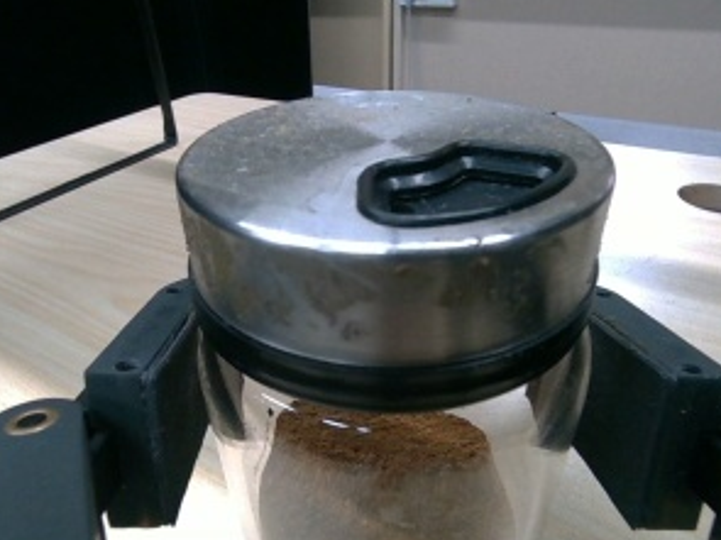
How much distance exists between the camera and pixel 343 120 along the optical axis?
66 mm

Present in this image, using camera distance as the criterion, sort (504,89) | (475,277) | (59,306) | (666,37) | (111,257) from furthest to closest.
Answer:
(504,89) → (666,37) → (111,257) → (59,306) → (475,277)

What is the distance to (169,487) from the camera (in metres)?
0.07

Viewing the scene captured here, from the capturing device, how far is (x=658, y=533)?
164mm

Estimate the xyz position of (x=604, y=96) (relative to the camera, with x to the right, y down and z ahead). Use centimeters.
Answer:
(66.3, -47.2, 147.7)

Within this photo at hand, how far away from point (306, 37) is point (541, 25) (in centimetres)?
63.9

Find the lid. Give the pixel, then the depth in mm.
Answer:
[392, 211], 47 mm

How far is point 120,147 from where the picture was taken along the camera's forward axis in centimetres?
47.8

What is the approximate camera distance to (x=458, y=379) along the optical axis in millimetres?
50

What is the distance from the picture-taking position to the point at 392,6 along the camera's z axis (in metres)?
1.64

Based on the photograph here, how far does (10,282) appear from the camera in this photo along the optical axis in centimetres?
29.0

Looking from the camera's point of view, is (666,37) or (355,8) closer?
(666,37)

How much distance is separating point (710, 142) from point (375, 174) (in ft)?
5.43

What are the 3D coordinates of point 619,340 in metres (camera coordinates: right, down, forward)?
(0.035, 0.010, 0.074)

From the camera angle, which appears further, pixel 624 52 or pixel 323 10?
pixel 323 10

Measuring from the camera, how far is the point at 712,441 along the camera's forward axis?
6.9 centimetres

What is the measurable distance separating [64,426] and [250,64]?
4.679ft

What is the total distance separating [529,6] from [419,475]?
5.421ft
